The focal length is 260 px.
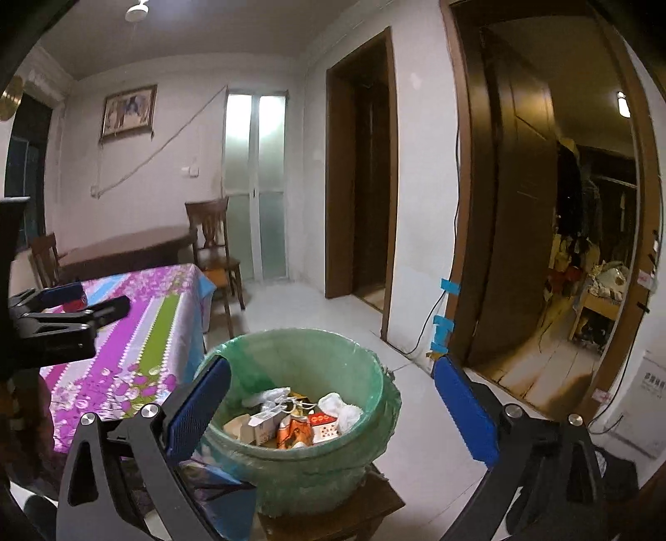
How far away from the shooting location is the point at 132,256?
99.1cm

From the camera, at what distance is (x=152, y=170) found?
168.7cm

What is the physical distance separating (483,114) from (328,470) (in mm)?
1385

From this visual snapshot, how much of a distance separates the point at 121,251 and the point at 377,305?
1947 millimetres

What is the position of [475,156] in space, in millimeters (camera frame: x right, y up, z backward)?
(625, 566, -907)

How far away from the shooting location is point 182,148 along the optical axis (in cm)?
176.3

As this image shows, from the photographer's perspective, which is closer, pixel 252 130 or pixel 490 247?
pixel 490 247

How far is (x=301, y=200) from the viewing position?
2486 mm

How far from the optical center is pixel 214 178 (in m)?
2.022

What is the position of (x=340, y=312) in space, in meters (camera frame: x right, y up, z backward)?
(0.052, -0.224, -2.078)

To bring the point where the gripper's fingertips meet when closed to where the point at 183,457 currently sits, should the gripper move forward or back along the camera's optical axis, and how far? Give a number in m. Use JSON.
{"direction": "back", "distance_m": 0.069}

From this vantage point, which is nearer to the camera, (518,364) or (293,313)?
(518,364)

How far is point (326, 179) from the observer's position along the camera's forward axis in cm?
200.3

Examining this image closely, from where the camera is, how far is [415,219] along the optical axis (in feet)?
4.158

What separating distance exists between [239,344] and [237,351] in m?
0.013

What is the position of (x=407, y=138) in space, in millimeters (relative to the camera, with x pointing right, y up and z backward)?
(392, 777, -1165)

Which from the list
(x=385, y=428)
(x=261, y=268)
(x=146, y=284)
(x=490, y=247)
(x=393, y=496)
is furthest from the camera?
(x=261, y=268)

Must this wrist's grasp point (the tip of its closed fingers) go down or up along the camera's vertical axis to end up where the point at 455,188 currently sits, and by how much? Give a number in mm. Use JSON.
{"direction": "up", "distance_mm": 472}

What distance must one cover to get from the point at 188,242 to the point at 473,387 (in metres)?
1.627

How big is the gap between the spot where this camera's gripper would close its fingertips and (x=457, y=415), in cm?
6.8

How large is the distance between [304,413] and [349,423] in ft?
0.293

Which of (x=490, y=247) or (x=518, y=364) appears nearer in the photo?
(x=490, y=247)

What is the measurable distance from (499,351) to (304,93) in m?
2.871

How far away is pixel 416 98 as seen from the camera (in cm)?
103.6

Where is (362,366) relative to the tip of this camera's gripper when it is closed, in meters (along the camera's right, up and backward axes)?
(0.041, -0.081, -0.228)

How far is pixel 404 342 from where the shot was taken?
1.511 m

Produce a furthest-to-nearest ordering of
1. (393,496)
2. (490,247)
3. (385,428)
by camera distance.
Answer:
(490,247) > (393,496) > (385,428)
